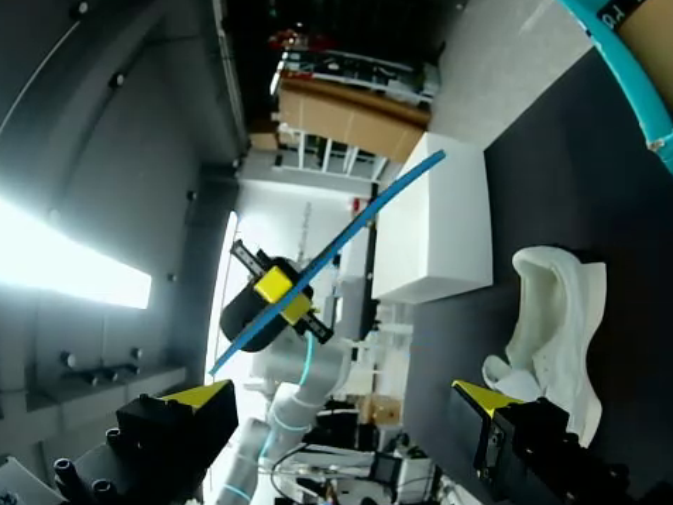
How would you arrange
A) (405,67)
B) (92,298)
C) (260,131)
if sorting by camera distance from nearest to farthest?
(92,298)
(405,67)
(260,131)

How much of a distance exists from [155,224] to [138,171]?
0.99m

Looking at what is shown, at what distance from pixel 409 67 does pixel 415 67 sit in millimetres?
77

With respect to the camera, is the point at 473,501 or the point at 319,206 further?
the point at 319,206

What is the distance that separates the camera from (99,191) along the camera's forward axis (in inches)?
93.28

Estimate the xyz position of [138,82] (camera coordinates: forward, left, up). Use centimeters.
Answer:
(244.0, 223.2, 199.3)

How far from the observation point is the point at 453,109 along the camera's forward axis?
8.168ft

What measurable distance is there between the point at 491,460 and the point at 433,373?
0.67m

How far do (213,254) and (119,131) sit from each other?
2.83 m

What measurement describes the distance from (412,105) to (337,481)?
4086mm

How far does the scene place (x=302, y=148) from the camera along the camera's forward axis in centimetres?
468.5

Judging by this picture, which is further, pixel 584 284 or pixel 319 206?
pixel 319 206

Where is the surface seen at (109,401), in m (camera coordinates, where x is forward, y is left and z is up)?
(2.130, 2.375, -1.451)

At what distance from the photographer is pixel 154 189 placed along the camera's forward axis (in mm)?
3575

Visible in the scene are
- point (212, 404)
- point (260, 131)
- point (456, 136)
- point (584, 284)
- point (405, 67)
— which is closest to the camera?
point (212, 404)

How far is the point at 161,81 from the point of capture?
2872 millimetres

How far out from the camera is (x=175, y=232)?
449.0 cm

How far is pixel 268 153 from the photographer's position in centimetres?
529.0

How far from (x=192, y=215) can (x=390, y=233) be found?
502.6 cm

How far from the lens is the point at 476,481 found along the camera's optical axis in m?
0.37

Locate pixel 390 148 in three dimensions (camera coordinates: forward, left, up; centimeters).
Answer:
(363.2, -67.2, 133.7)

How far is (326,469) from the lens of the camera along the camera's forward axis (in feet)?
6.08
